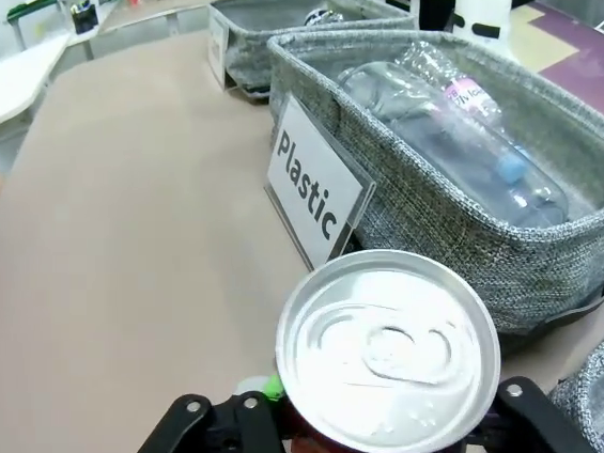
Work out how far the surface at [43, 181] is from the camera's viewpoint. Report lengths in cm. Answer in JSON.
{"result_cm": 35.5}
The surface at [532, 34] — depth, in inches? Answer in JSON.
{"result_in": 31.1}
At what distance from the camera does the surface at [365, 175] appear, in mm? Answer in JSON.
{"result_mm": 195}
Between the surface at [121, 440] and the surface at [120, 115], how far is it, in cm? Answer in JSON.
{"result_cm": 39.4}
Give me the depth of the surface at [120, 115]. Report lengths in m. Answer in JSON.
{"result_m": 0.440}
